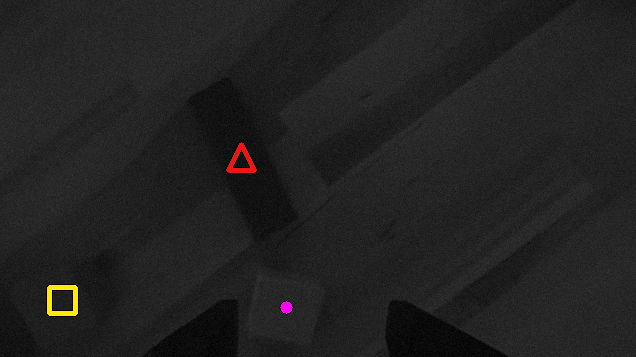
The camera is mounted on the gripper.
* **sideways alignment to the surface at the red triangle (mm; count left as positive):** 28
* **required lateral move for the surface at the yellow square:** left
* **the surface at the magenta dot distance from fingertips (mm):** 112
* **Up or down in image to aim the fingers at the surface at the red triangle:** up
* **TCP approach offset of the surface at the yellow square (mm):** 83
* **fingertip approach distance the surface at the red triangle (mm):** 118
